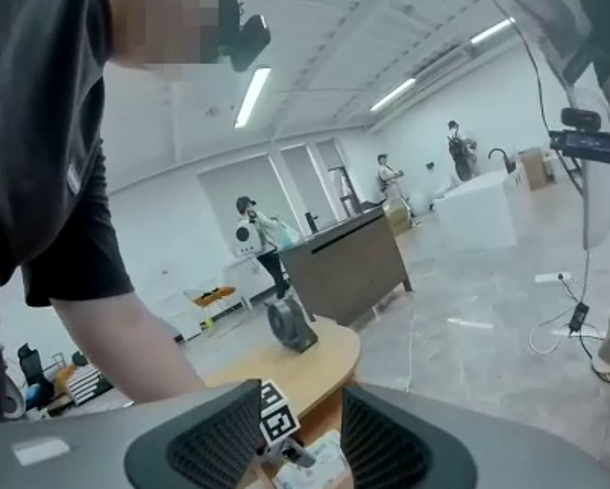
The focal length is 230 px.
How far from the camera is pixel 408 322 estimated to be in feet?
4.487

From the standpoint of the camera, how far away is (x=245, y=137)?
4019 millimetres

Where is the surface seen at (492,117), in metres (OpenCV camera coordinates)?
(3.348, -2.366, 3.256)

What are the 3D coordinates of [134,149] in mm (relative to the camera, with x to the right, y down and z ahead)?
(-2366, -1384, 2697)

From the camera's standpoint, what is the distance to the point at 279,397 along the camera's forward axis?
32.6 cm

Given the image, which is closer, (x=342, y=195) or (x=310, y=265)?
(x=310, y=265)

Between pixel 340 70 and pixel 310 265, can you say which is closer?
pixel 310 265

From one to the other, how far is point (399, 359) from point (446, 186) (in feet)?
15.519

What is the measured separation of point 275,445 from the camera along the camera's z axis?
296 millimetres

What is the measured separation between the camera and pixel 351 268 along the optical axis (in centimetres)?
148.3

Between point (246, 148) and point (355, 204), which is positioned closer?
point (246, 148)

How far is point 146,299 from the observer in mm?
3082

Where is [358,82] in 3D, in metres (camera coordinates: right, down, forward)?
(0.958, -2.910, 3.686)

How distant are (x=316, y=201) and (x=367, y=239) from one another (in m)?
3.379

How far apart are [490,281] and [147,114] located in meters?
3.736

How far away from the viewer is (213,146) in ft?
12.290

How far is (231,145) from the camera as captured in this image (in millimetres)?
3897

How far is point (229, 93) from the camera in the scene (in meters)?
2.701

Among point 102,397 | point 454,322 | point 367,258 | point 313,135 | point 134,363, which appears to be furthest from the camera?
point 313,135

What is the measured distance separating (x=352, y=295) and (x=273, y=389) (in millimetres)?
1172

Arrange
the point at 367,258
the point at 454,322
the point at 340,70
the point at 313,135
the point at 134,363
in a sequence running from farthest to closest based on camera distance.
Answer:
the point at 313,135
the point at 340,70
the point at 367,258
the point at 454,322
the point at 134,363

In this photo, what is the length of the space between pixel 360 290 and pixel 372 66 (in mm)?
3763

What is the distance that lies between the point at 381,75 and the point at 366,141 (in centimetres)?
191.3
